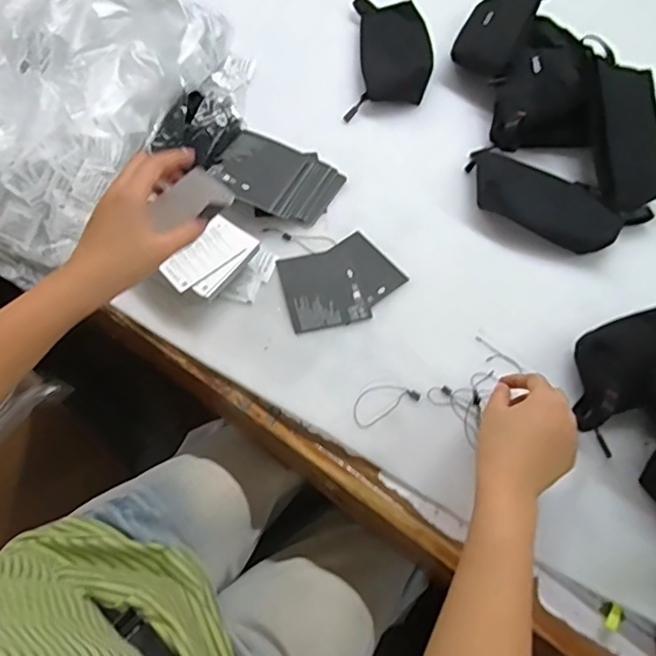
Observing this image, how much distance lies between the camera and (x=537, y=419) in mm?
460

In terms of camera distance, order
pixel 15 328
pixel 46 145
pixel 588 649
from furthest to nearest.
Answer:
pixel 46 145 → pixel 588 649 → pixel 15 328

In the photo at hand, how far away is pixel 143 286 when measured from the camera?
618 millimetres

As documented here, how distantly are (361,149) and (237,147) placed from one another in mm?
168

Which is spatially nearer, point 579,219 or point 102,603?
point 102,603

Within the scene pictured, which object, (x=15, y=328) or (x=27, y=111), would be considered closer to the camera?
(x=15, y=328)

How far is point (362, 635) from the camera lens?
0.558 m

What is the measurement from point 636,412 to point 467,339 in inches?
7.16

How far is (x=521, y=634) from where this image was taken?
1.152 feet

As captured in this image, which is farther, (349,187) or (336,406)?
(349,187)

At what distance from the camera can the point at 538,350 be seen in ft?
2.036

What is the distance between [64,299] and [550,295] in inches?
20.53

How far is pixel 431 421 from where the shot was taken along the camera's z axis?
0.577 metres

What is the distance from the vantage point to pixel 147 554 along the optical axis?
0.487m

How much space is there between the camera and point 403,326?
0.621 metres

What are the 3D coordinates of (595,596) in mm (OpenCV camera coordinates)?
(239, 243, 513)

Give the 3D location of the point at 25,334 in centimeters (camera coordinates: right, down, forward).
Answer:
(-21.8, 0.5, 38.0)

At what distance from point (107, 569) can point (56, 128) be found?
0.470 meters

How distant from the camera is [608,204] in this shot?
71.2 cm

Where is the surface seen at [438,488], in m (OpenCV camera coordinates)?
(0.108, 0.160, 0.552)

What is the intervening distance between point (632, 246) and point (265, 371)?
1.543 ft

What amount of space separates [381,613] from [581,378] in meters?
0.336

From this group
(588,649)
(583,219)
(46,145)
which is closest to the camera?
(588,649)
